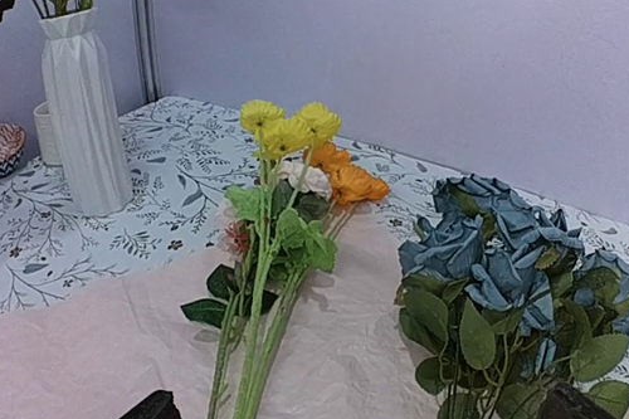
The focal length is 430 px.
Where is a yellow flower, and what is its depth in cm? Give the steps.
Position in the image: (259, 112)
Opposite edges: (241, 123), (274, 105)
Size in pixels = √((274 - 241)² + (123 - 105)²) = 38 px
Physical size ≈ 4.2 cm
Distance = focal length × physical size / size in pixels = 430 × 4.2 / 38 = 47.5 cm
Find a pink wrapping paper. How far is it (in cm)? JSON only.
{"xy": [44, 376], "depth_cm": 26.2}
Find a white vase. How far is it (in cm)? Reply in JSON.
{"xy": [78, 83], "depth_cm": 36.9}
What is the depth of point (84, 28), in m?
0.359
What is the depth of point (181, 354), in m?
0.303
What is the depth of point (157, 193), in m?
0.505
